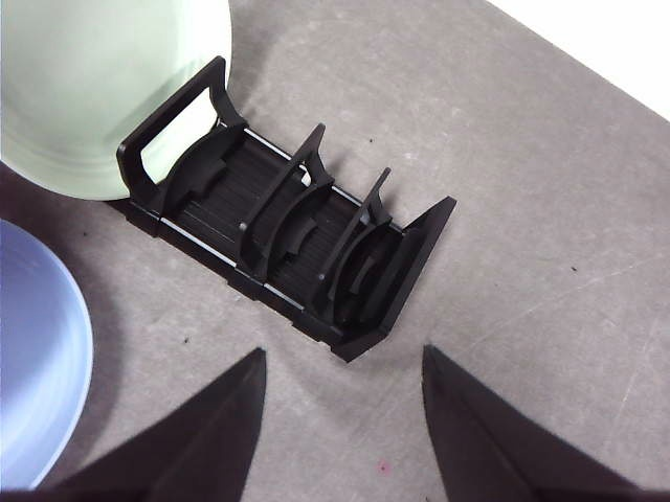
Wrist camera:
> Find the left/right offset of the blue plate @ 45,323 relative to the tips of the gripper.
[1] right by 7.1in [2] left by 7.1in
2
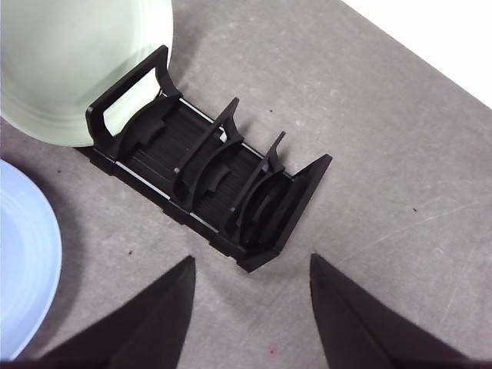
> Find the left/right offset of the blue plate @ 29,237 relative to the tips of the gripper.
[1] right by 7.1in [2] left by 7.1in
2
